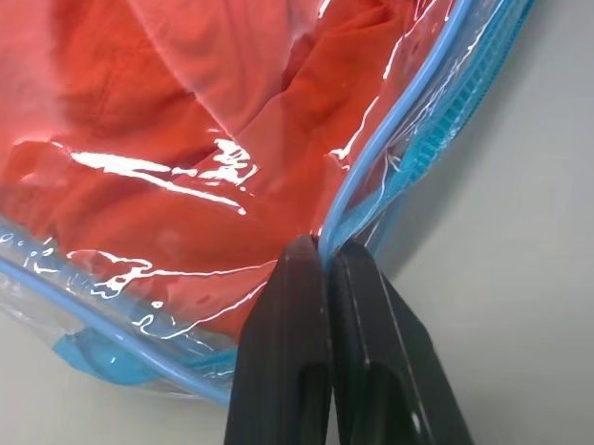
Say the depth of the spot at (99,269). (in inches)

approximately 5 inches

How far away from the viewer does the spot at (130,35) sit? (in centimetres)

approximately 15 centimetres

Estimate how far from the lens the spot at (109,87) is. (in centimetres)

approximately 15 centimetres

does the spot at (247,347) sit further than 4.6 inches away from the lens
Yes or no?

no

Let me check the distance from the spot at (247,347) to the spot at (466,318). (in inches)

approximately 3 inches

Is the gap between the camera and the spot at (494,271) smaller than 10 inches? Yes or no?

yes

